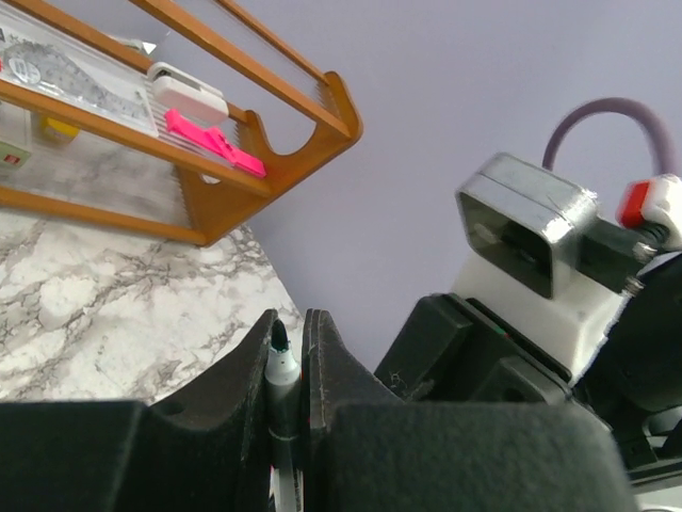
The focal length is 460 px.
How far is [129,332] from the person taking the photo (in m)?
0.52

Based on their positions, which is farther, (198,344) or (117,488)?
(198,344)

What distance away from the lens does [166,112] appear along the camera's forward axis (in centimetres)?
50.6

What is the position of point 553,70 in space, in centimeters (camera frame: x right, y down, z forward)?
(29.2, -25.5, 65.2)

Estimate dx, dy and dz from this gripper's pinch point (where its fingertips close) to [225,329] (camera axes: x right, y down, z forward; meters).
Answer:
(-0.151, 0.084, 0.506)

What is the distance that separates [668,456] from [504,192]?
8.34 inches

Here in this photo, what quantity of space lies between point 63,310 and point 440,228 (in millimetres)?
546

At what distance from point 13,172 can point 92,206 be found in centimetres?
9.3

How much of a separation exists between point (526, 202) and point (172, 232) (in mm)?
551

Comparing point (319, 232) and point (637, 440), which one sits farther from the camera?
point (319, 232)

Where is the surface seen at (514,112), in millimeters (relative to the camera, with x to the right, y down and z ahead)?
(249, -207, 681)

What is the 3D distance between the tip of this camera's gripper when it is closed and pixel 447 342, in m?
0.06

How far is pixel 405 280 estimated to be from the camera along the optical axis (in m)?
0.80

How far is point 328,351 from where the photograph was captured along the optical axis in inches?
4.04

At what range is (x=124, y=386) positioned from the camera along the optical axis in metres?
0.48

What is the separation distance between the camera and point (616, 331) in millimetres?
218

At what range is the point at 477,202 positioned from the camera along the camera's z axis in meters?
0.16

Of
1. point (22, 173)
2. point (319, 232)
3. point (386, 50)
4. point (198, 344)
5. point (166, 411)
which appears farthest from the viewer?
point (319, 232)

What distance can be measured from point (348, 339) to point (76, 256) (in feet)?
1.65

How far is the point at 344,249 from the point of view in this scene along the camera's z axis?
827 mm

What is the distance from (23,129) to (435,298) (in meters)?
0.49

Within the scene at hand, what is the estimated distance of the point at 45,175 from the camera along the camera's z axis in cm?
52.2

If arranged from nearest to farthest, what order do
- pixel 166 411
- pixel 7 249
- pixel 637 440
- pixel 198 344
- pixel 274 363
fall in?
pixel 166 411
pixel 274 363
pixel 637 440
pixel 7 249
pixel 198 344

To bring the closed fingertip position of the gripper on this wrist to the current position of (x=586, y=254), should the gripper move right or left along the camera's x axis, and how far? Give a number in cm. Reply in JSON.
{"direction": "right", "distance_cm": 9.8}

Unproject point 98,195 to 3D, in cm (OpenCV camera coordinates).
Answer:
(-31.2, -7.7, 57.7)

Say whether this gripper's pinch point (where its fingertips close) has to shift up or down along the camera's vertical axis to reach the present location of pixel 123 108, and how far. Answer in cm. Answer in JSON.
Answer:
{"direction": "up", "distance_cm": 16.7}

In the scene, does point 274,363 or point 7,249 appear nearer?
point 274,363
